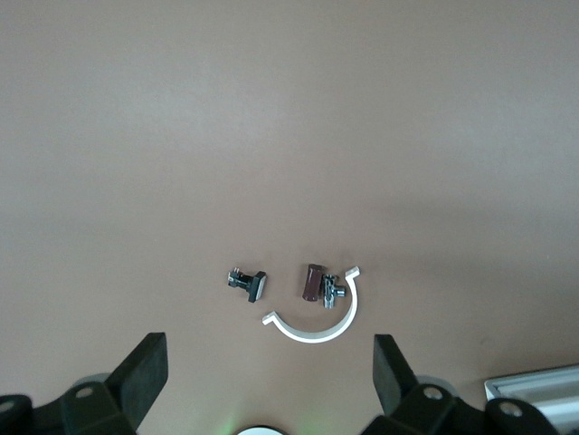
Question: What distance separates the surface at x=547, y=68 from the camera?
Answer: The camera is 0.541 metres from the surface at x=547, y=68.

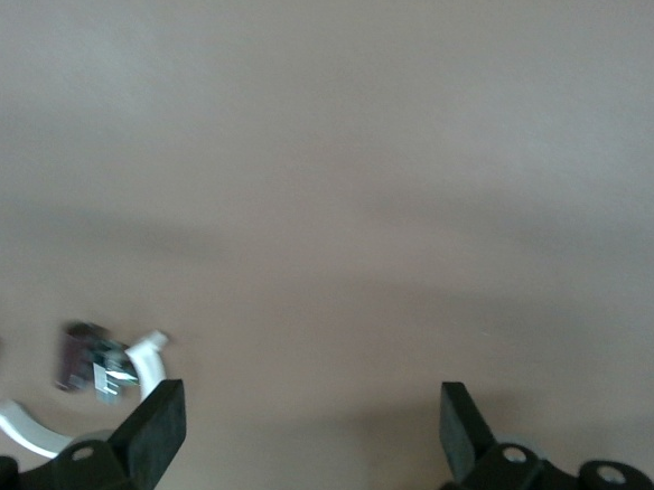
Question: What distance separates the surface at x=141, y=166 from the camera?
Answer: The camera is 0.393 metres from the surface at x=141, y=166.

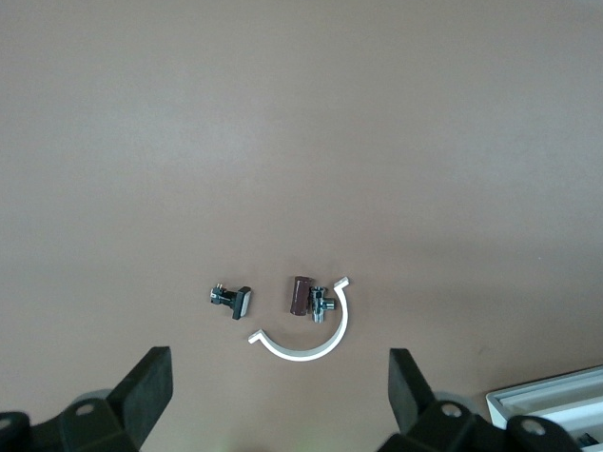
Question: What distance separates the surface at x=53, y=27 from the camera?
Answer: The camera is 0.598 metres from the surface at x=53, y=27.

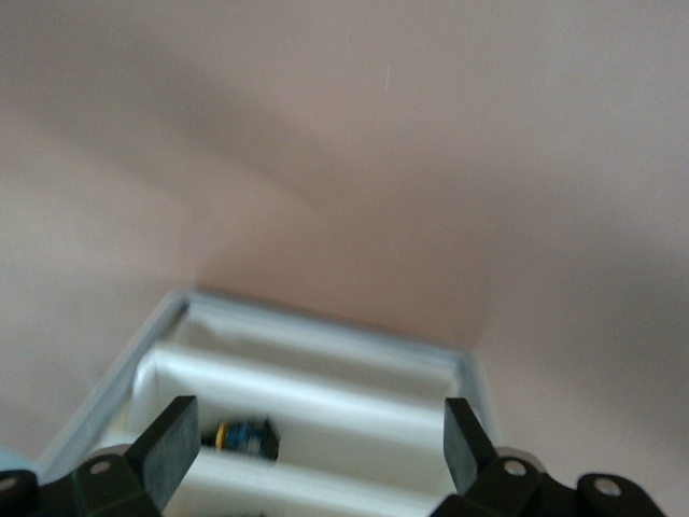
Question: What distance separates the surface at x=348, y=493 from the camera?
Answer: The camera is 0.259 metres from the surface at x=348, y=493.

